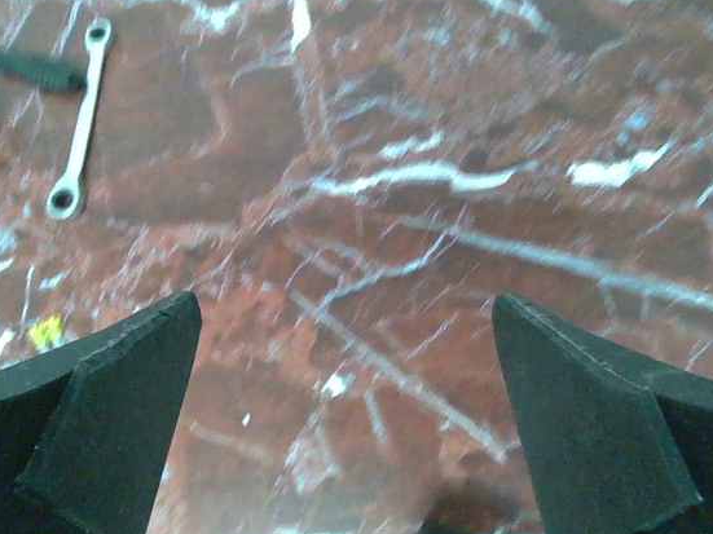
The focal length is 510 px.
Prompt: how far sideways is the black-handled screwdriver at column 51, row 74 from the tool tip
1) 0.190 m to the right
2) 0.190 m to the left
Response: 2) 0.190 m to the left

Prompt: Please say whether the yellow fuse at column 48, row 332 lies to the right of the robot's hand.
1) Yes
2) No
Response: 2) No

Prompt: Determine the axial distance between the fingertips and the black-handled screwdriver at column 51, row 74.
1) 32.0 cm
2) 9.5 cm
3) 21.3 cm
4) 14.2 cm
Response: 3) 21.3 cm

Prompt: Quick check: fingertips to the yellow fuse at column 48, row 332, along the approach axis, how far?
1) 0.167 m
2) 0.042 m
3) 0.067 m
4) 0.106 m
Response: 3) 0.067 m

